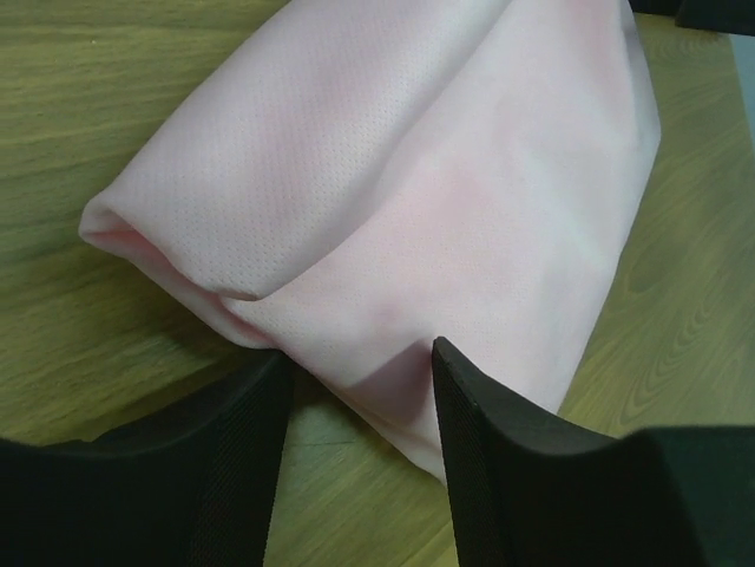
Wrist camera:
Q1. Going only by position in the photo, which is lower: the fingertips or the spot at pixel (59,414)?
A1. the spot at pixel (59,414)

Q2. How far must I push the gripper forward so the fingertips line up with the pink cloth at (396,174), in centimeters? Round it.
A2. 5

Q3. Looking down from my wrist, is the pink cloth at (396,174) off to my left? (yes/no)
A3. no

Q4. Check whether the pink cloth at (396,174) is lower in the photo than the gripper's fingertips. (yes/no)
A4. no

